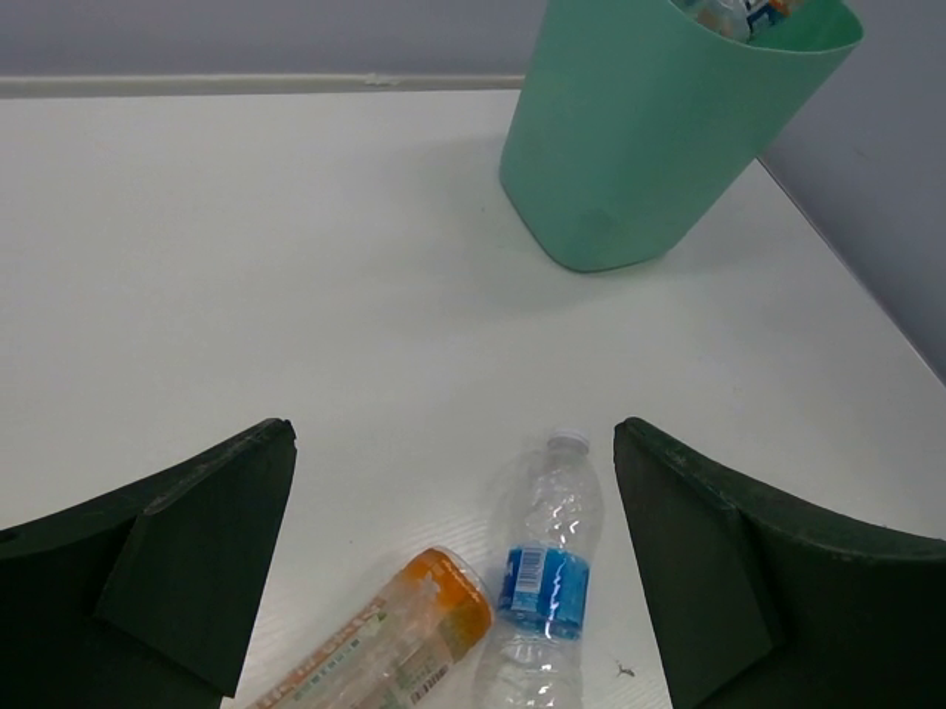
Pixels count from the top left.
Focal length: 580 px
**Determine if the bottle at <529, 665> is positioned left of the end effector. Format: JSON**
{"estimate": false}

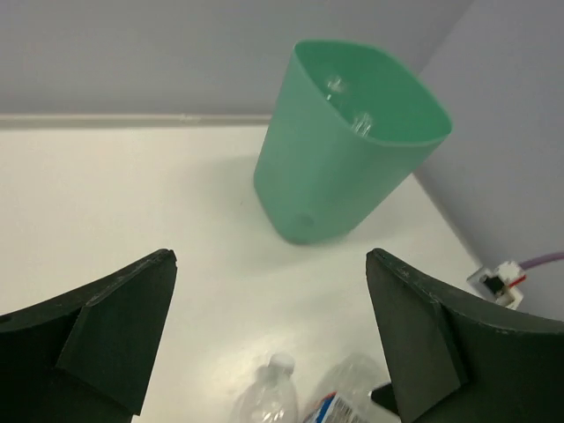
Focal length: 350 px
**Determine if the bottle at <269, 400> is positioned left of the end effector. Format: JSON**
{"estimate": true}

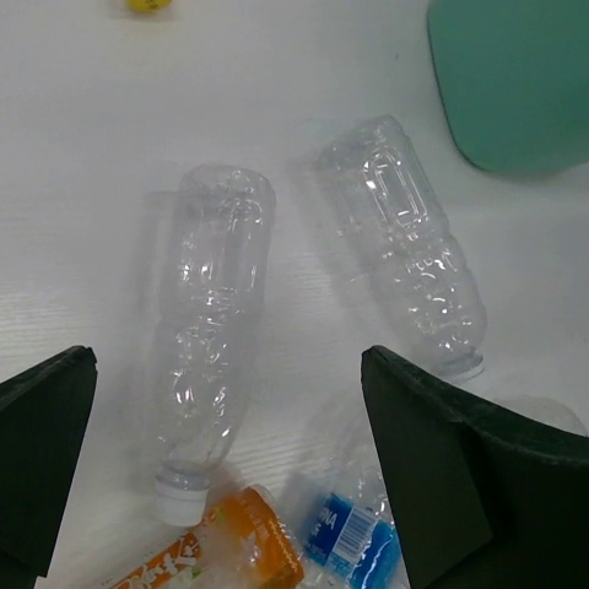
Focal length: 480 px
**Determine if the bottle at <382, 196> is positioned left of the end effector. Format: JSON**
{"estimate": false}

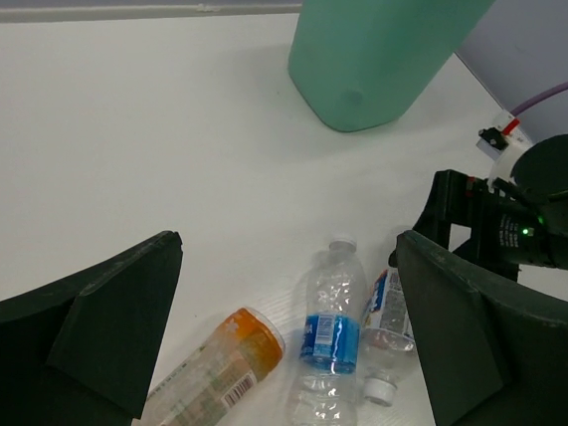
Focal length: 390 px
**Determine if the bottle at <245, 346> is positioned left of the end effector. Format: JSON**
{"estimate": true}

